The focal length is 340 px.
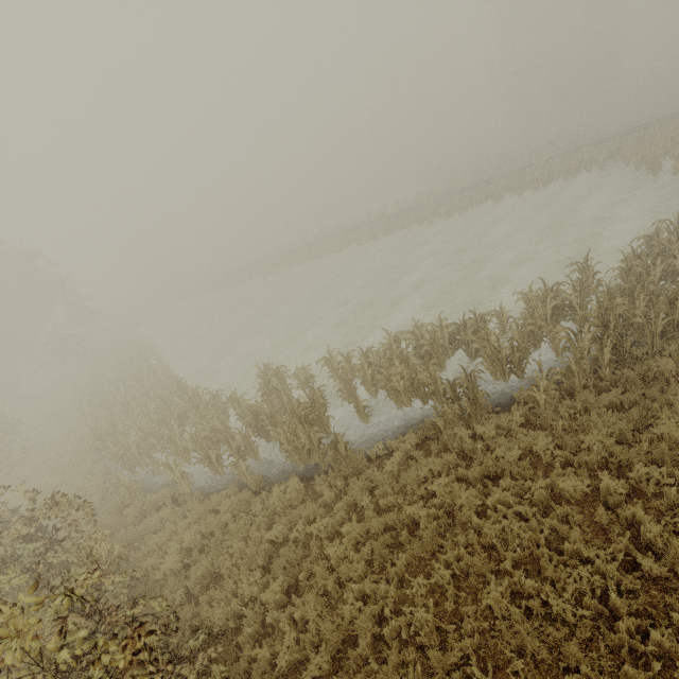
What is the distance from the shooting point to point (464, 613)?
5.79 meters

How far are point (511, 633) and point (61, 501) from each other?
9.15 meters

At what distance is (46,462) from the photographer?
17250 mm

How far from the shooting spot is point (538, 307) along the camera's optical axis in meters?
11.0

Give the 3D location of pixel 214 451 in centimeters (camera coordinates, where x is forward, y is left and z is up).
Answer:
(1148, 421, -378)

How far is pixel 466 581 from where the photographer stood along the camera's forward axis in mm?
6230

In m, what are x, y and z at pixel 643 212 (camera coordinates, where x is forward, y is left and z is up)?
(16.97, -15.19, 6.34)

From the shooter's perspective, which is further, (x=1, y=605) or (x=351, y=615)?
(x=351, y=615)

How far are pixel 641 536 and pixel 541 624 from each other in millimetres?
2194

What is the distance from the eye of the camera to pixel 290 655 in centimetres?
611

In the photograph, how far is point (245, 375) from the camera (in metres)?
19.3

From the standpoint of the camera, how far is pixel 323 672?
5762 millimetres

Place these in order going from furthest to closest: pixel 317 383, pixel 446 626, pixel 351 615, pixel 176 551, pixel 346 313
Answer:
pixel 346 313, pixel 317 383, pixel 176 551, pixel 351 615, pixel 446 626

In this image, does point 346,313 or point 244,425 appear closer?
point 244,425

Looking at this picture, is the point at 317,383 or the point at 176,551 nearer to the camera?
the point at 176,551

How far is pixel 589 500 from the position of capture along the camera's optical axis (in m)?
6.59

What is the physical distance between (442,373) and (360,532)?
6170mm

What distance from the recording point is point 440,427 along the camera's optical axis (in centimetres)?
869

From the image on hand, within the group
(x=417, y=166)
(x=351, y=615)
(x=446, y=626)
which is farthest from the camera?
(x=417, y=166)

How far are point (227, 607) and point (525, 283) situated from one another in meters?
16.3

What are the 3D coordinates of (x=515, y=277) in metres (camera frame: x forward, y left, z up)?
(16.81, -8.70, 3.07)
